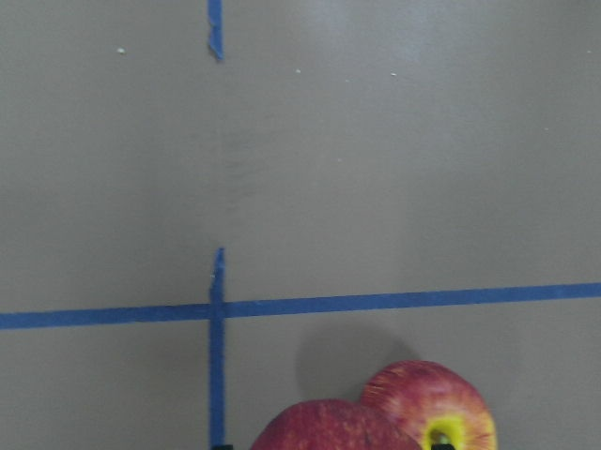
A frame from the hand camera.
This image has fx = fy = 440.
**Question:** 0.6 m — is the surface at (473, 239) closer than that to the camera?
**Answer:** Yes.

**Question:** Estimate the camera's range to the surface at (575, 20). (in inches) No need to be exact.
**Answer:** 13 in.

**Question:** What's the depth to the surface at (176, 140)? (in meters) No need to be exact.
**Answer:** 0.29 m.

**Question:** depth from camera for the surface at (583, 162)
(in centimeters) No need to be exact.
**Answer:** 31 cm.

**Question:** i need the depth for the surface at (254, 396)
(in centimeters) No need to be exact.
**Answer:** 27 cm.

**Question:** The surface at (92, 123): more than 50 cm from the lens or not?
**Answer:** No.

